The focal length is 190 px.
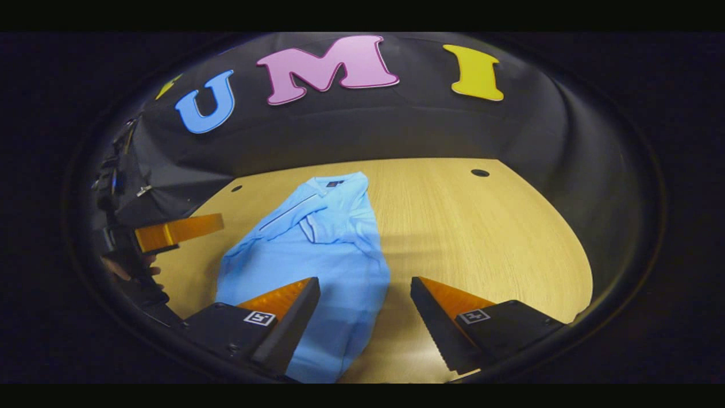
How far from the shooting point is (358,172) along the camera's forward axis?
553 mm

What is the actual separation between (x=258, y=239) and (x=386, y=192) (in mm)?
323

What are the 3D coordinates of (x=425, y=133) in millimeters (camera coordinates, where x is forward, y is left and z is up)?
(501, -194, 248)

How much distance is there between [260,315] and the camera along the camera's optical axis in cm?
6.7

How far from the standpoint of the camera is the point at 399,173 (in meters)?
0.51

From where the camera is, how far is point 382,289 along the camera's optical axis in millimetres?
225

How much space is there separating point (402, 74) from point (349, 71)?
137 millimetres

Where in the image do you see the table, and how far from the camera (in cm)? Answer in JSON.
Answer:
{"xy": [482, 239], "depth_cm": 26.8}

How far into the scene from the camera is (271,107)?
43.8 cm

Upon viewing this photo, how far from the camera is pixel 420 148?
1.813ft

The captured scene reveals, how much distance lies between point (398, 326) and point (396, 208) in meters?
0.26

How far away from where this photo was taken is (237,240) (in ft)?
1.16

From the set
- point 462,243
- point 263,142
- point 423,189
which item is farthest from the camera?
point 263,142

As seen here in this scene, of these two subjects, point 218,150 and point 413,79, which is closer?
point 413,79

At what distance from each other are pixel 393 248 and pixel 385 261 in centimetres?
3.3

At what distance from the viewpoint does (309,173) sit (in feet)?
1.96

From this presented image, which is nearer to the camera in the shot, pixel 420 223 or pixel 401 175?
pixel 420 223

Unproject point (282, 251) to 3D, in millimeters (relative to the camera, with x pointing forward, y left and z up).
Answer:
(315, 152, -101)
